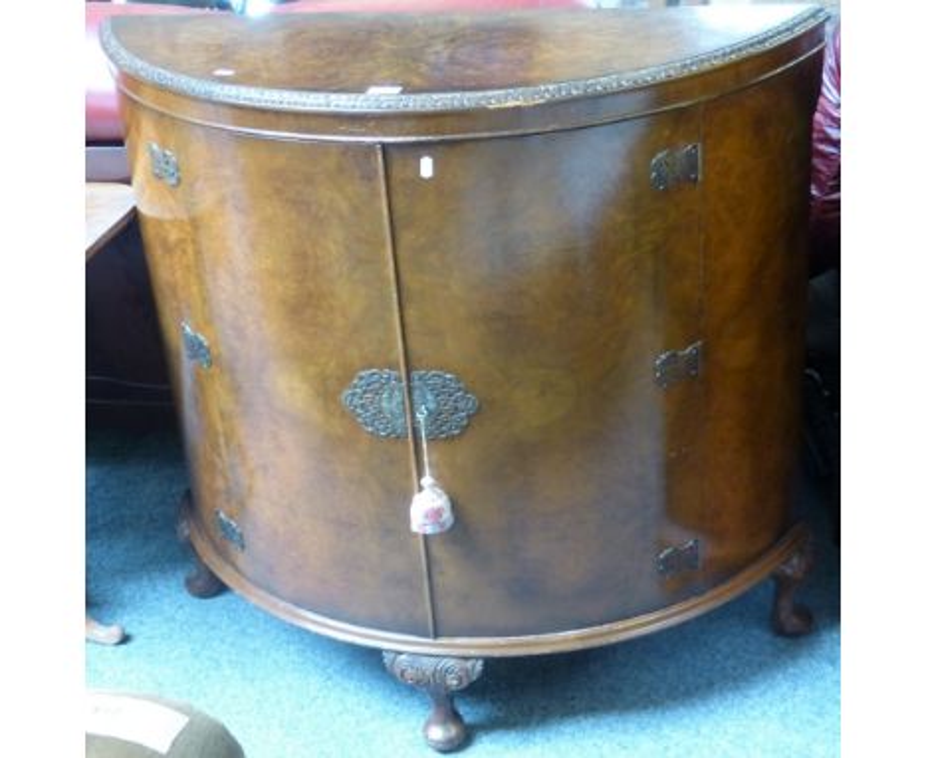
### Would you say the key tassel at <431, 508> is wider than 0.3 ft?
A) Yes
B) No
B) No

